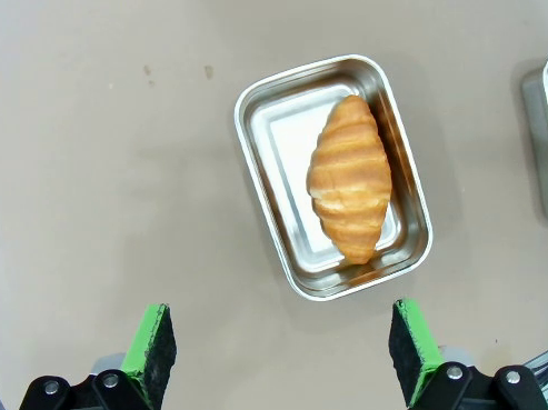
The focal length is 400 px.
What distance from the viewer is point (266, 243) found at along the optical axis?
0.37 m

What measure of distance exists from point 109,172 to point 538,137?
0.43 meters

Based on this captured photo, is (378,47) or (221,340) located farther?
(221,340)

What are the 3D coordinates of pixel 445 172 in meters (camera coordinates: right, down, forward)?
(0.167, -0.031, 0.369)

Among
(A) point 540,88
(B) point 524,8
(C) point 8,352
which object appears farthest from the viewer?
(C) point 8,352

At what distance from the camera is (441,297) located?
0.38 meters

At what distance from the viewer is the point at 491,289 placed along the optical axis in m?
0.39

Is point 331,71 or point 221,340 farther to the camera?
point 221,340

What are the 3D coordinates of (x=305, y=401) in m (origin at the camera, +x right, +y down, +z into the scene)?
(0.033, 0.209, 0.392)

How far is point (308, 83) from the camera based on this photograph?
346 millimetres

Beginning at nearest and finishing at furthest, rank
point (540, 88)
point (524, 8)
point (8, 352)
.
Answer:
point (540, 88) → point (524, 8) → point (8, 352)

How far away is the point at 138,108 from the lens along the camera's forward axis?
13.82 inches

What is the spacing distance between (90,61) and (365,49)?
262 mm

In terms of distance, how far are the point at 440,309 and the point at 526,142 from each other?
200 millimetres

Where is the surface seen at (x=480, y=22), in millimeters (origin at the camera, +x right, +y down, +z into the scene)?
(216, -189, 352)

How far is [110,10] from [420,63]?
1.002 feet

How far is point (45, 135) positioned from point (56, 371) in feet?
0.85

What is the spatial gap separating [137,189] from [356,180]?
0.20 meters

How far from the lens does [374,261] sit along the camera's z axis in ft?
1.18

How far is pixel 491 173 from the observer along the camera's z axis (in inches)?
14.60

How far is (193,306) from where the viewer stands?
375mm

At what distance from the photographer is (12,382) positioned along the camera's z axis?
380 mm
